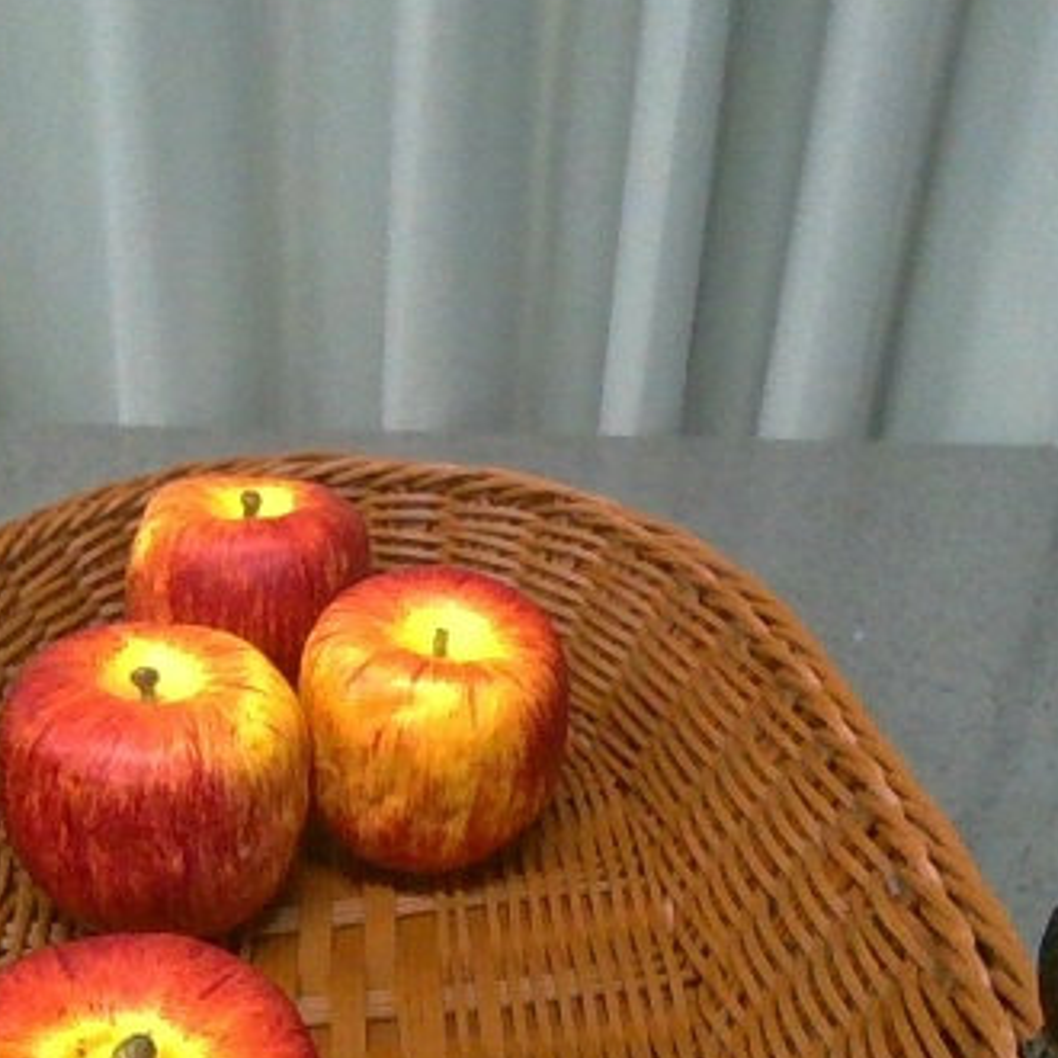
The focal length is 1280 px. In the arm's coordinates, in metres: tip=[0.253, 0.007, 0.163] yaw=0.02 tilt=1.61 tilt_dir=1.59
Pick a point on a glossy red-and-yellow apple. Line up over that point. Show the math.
Glossy red-and-yellow apple: pixel (434, 671)
Spot straight below the gripper: below the image
Error right in the image ~ 0.011 m
Error up in the image ~ 0.178 m
Image right, in the arm's axes = (cos(yaw), sin(yaw)) = (cos(0.02), sin(0.02)) = (1.000, 0.020)
Image up, in the arm's axes = (-sin(yaw), cos(yaw)) = (-0.020, 1.000)
Move = error right * image right + error up * image up = 0.011 * (1.000, 0.020) + 0.178 * (-0.020, 1.000) = (0.007, 0.178) m
Target = tip + move = (0.253, 0.007) + (0.007, 0.178) = (0.260, 0.185) m
Length of the move = sqrt(0.007**2 + 0.178**2) = 0.178 m
Lined up before the move (within 0.02 m)? 0.178 >= 0.02, so no
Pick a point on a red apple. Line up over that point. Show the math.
Red apple: pixel (149, 738)
Spot straight below the gripper: below the image
Error right in the image ~ -0.050 m
Error up in the image ~ 0.147 m
Image right, in the arm's axes = (cos(yaw), sin(yaw)) = (cos(0.02), sin(0.02)) = (1.000, 0.020)
Image up, in the arm's axes = (-sin(yaw), cos(yaw)) = (-0.020, 1.000)
Move = error right * image right + error up * image up = -0.050 * (1.000, 0.020) + 0.147 * (-0.020, 1.000) = (-0.053, 0.146) m
Target = tip + move = (0.253, 0.007) + (-0.053, 0.146) = (0.200, 0.153) m
Length of the move = sqrt((-0.053)**2 + 0.146**2) = 0.155 m
Lined up before the move (within 0.02 m)? 0.155 >= 0.02, so no
